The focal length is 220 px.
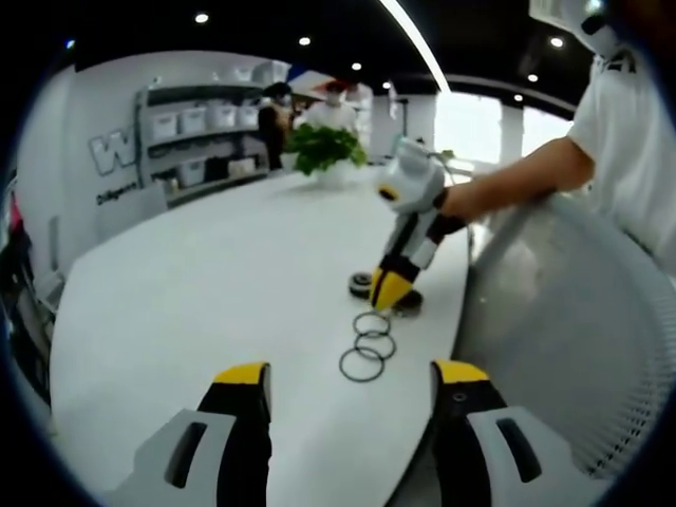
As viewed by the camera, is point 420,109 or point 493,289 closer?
point 493,289

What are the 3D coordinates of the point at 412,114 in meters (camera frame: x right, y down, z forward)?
(1.565, -3.391, 4.284)

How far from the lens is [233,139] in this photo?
2328 mm

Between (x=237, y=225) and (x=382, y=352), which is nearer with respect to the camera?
(x=382, y=352)

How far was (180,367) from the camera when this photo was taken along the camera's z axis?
0.597 feet

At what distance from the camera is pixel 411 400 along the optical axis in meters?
0.169

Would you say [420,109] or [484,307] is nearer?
[484,307]

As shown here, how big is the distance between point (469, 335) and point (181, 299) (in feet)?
1.400

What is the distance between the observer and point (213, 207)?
0.770 metres

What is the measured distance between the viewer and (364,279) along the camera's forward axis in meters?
0.307

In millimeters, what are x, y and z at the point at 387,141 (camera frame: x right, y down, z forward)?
(943, -2688, 4516)

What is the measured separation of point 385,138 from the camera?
452.3cm

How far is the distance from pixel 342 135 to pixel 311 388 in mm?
908

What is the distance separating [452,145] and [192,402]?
17.623ft

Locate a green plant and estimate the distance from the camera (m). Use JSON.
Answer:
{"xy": [323, 149], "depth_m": 0.826}

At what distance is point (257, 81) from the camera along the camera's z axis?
1.903 m

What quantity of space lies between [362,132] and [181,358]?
15.931 ft

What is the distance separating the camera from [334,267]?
371mm
